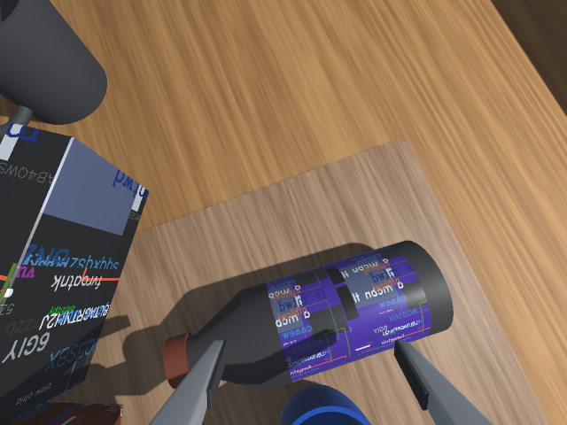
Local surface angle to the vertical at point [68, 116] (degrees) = 0
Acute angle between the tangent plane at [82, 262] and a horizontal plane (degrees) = 90
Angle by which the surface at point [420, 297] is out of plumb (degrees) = 86
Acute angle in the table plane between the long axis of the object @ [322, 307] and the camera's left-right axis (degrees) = 16
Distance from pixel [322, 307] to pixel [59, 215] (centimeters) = 14.8
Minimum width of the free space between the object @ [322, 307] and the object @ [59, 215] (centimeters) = 5.7
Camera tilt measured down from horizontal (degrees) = 77
